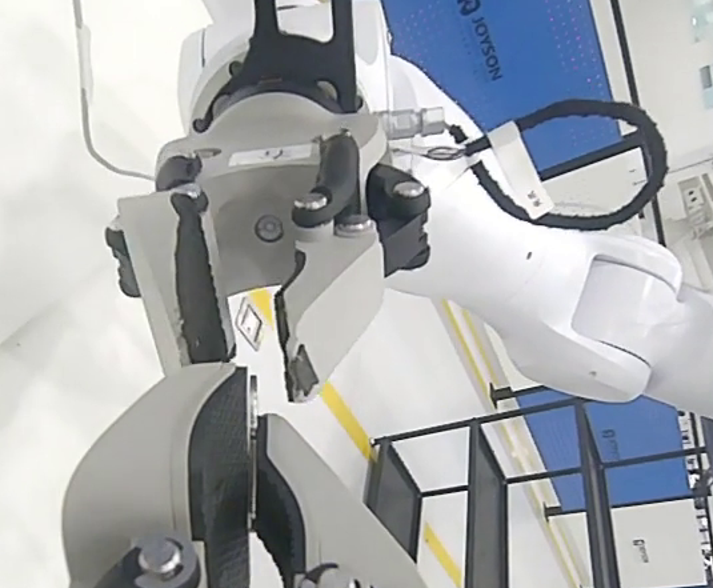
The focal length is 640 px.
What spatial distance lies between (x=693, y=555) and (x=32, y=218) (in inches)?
250.71

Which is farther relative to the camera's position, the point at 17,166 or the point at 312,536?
the point at 17,166

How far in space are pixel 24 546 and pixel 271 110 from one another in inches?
8.94

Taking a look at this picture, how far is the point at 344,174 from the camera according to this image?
0.578ft

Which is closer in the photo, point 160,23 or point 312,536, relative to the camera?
point 312,536

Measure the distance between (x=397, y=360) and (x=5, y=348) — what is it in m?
2.721

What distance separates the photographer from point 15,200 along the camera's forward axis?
332 mm

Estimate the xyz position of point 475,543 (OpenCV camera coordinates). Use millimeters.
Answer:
(379, 772, 1962)

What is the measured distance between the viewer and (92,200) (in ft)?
1.295

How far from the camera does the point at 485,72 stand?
10.420 feet

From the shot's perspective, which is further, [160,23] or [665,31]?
[665,31]

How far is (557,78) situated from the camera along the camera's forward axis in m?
3.153

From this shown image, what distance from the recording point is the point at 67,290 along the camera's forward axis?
353 mm

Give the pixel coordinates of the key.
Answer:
(253, 431)

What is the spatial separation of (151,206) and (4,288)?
0.640 ft

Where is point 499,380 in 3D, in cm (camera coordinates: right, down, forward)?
(97.3, 59.8, 453.3)

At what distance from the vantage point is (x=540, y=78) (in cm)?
316.0

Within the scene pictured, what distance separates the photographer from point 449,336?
3.959 m
